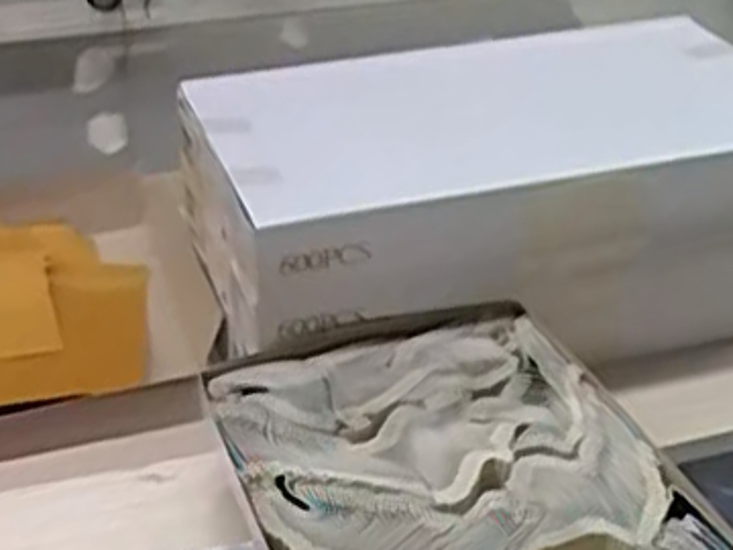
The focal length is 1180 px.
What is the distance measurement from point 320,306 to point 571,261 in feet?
0.41

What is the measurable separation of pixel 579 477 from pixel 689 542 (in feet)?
0.16

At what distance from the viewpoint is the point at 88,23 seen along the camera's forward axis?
3.793 feet

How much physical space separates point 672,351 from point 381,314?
0.17 meters

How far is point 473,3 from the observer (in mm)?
1238

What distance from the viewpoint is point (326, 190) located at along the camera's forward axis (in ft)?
1.82

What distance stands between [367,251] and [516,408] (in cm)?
9.5

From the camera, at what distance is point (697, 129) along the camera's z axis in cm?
62.3

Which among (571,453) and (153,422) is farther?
(153,422)

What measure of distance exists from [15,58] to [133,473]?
2.073 ft

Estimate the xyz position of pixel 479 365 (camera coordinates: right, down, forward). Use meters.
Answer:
(0.051, 0.041, 0.533)

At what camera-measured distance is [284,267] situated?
0.52m

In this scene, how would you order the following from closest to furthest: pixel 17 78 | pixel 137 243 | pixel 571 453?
1. pixel 571 453
2. pixel 137 243
3. pixel 17 78

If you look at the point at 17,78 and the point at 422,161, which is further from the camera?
the point at 17,78

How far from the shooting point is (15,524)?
51.4 cm

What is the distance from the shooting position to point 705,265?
0.59m

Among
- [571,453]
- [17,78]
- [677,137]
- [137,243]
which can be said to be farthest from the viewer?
[17,78]

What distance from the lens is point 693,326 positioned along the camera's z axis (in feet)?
2.03

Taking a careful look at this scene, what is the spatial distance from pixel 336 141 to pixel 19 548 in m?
0.24

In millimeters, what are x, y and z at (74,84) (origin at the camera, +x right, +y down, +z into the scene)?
(-266, -174, 1064)

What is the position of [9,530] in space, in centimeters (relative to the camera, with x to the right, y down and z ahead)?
(-15.7, 11.2, 51.2)

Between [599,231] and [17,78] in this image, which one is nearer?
[599,231]

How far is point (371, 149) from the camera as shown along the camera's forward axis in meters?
0.57
